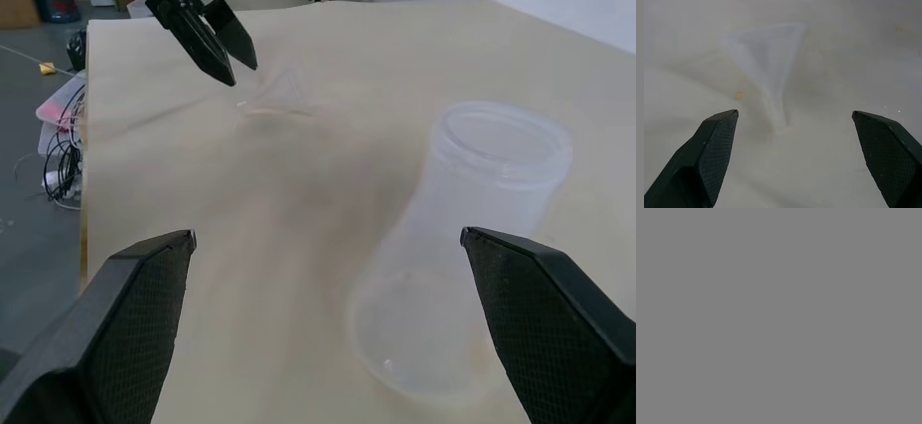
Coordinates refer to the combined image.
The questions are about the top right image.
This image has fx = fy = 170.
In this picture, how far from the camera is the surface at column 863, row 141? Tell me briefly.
The depth is 89 mm.
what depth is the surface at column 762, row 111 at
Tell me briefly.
Roughly 141 mm.
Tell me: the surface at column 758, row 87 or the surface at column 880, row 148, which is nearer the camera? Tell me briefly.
The surface at column 880, row 148 sits closer.
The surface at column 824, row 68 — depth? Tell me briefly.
152 mm.
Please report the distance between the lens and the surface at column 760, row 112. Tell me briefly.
Approximately 140 mm.
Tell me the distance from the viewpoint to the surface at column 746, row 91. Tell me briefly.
Maybe 142 mm.
